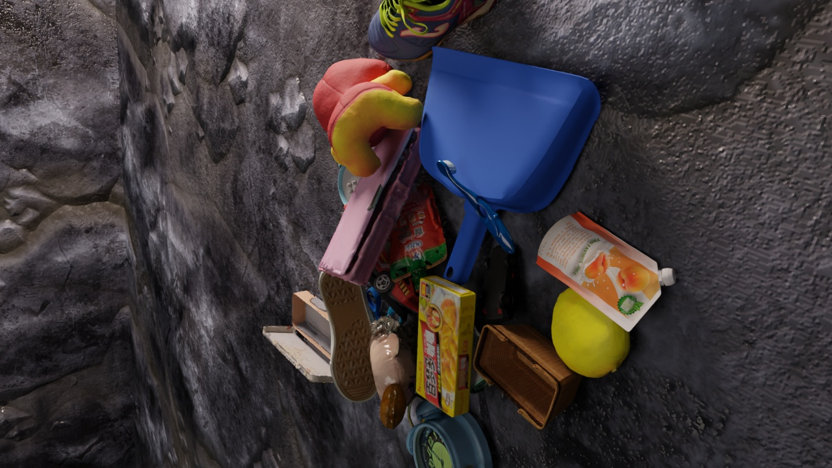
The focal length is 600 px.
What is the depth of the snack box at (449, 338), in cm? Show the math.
Opposite edges: (449, 281), (442, 412)
Physical size ≈ 15.5 cm
Size in pixels = √((449 - 442)² + (412 - 281)²) = 131 px
Depth = focal length · physical size / size in pixels = 600 · 15.5 / 131 = 71.0 cm
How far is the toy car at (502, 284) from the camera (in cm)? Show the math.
Opposite edges: (500, 245), (495, 323)
Physical size ≈ 8.9 cm
Size in pixels = √((500 - 495)² + (323 - 245)²) = 78 px
Depth = focal length · physical size / size in pixels = 600 · 8.9 / 78 = 68.5 cm
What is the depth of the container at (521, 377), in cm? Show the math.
Opposite edges: (484, 326), (566, 408)
Physical size ≈ 12.6 cm
Size in pixels = √((566 - 484)² + (408 - 326)²) = 116 px
Depth = focal length · physical size / size in pixels = 600 · 12.6 / 116 = 65.2 cm
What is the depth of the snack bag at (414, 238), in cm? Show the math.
Opposite edges: (432, 190), (391, 278)
Physical size ≈ 12.6 cm
Size in pixels = √((432 - 391)² + (278 - 190)²) = 97 px
Depth = focal length · physical size / size in pixels = 600 · 12.6 / 97 = 77.9 cm
